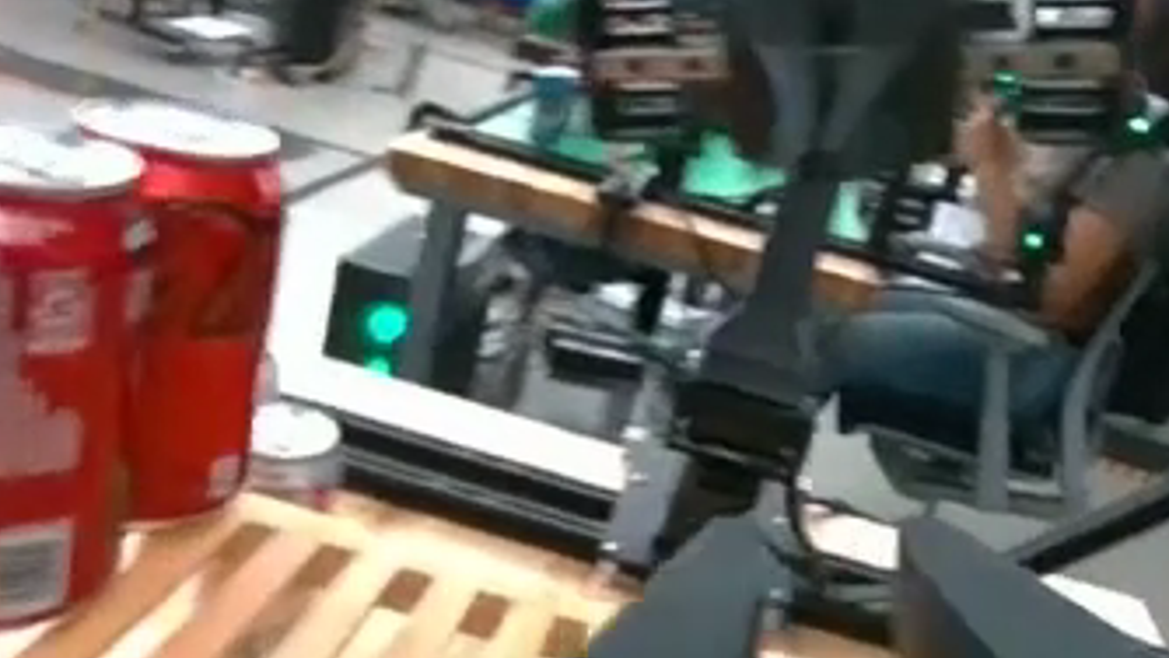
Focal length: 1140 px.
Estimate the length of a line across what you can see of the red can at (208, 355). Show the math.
Actual size ≈ 12.3 cm
Endpoints: (173, 105), (228, 493)
Apparent size = sqrt((228 - 173)^2 + (493 - 105)^2) = 392 px
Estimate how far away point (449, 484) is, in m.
0.767
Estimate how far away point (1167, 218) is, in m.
1.922
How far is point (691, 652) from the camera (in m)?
0.075
